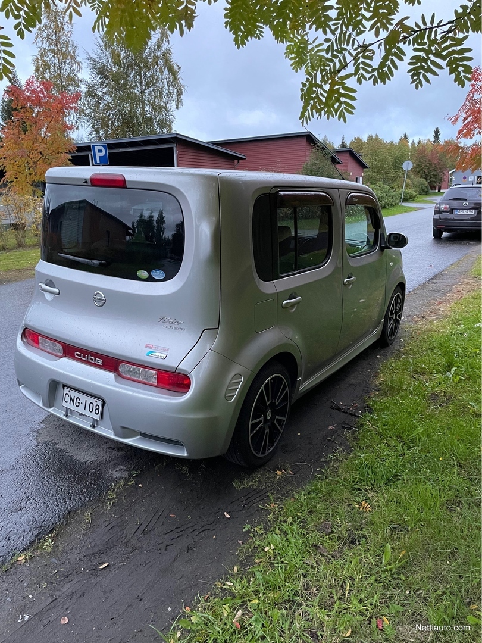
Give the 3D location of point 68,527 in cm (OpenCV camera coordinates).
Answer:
(-98, 117, 246)

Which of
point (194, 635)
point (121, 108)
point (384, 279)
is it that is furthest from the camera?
point (121, 108)

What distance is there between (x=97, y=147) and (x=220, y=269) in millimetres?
7305

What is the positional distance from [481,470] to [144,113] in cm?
3260

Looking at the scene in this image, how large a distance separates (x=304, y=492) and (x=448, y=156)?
6.76 feet

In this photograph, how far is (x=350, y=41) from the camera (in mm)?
2049

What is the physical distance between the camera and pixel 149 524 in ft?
8.13

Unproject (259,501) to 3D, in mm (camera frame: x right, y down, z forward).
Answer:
(114, 1096, 2643)

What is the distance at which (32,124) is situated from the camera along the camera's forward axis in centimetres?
1236

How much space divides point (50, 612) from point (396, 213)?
90.0 feet

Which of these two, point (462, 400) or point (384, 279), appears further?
point (384, 279)

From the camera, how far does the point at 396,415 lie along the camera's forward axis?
3455 mm

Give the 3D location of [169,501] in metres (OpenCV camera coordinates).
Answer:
(-0.44, 1.10, 2.66)

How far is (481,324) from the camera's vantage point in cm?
543

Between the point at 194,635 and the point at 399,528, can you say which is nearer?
the point at 194,635

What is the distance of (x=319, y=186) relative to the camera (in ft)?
10.8

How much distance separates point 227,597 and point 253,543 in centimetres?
35

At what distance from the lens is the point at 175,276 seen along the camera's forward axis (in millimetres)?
2375

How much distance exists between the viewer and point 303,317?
3.09m

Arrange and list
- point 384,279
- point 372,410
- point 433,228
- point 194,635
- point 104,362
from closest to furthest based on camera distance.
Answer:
point 194,635 → point 104,362 → point 372,410 → point 384,279 → point 433,228

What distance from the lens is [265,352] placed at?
267 centimetres

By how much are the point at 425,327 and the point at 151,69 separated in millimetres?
31157

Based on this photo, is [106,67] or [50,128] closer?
[50,128]
